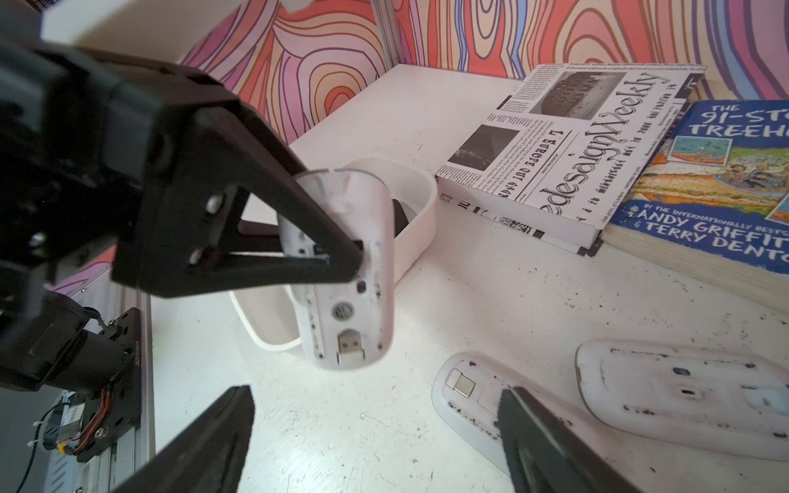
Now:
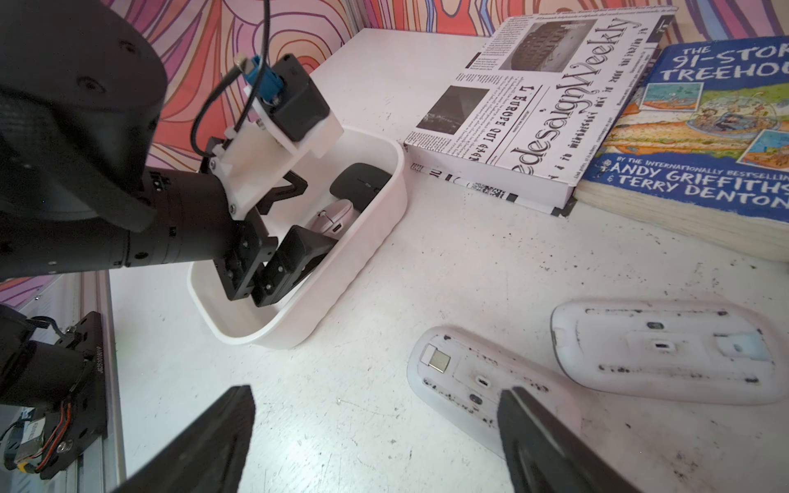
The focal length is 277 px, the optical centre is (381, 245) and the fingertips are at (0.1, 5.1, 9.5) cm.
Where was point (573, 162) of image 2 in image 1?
[600, 206]
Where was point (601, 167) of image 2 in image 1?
[629, 213]
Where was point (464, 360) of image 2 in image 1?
[488, 388]
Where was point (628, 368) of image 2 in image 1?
[653, 411]
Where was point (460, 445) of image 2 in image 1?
[481, 471]
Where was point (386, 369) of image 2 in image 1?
[410, 389]
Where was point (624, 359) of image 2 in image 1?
[649, 401]
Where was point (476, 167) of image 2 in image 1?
[505, 203]
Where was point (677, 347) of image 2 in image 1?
[703, 395]
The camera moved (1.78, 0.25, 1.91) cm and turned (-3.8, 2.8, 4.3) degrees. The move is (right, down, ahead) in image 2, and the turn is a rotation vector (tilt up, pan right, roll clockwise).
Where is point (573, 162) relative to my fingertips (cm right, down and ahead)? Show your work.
In image 1: (600, 206)
Lens distortion: small, but non-square pixels can throw off triangulation
Depth by eye ≈ 23.4 cm
Right of the camera ≈ 16.3 cm
Down from the camera ≈ -6.6 cm
From the fingertips = (right, down, depth) − fingertips = (16.3, -6.6, 23.4) − (0.1, 5.1, 9.5) = (16.2, -11.7, 13.9) cm
Between the fingers? no
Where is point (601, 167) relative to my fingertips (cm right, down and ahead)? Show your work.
In image 1: (629, 213)
Lens distortion: small, but non-square pixels can throw off triangulation
Depth by eye ≈ 24.2 cm
Right of the camera ≈ 19.4 cm
Down from the camera ≈ -6.4 cm
From the fingertips = (right, down, depth) − fingertips = (19.4, -6.4, 24.2) − (0.1, 5.1, 9.5) = (19.3, -11.5, 14.7) cm
Between the fingers? no
